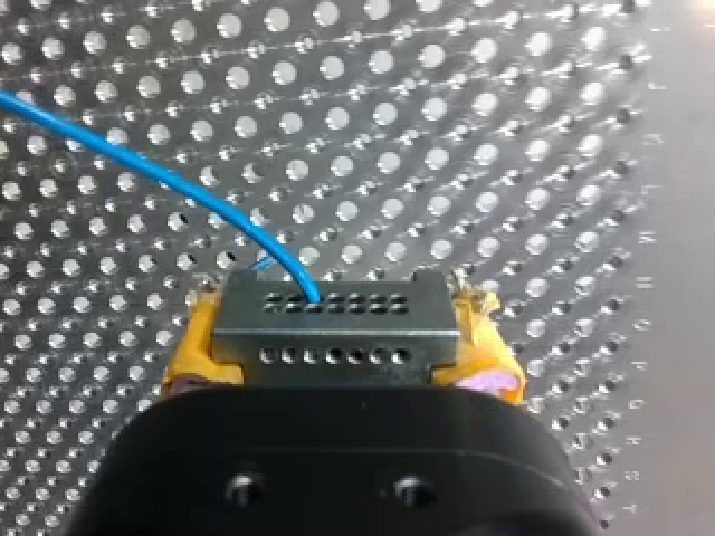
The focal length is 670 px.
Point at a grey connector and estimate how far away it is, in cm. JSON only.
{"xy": [336, 316], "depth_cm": 12.4}
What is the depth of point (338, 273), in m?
0.312
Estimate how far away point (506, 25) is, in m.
0.258
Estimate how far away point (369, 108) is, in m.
0.279
